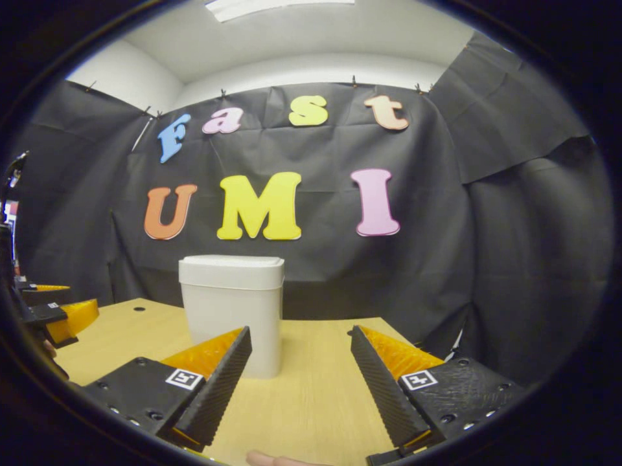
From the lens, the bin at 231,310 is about 32.5 cm away.
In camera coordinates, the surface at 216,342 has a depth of 10.9 cm.
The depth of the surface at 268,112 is 88.7 cm.
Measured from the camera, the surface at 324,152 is 83.8 cm away.
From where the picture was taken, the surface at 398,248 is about 73.3 cm away.
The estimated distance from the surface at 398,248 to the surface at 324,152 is 54.3 cm.
